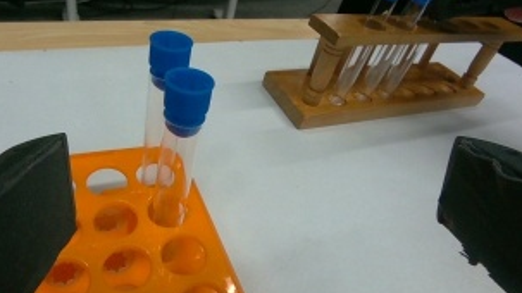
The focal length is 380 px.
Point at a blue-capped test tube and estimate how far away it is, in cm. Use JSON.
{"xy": [171, 43], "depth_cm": 14.2}
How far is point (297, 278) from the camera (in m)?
0.206
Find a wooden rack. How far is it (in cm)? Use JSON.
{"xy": [431, 90], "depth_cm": 38.4}
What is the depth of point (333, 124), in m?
0.325
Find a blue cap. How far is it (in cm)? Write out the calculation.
Position in the image: (188, 81)
Opposite edges: (177, 133), (192, 70)
Apparent span = sqrt((192 - 177)^2 + (133 - 70)^2) = 65 px
Actual span: about 2.2 cm
Distance = focal length * actual span / apparent span = 380 * 2.2 / 65 = 12.9 cm
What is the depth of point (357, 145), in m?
0.310
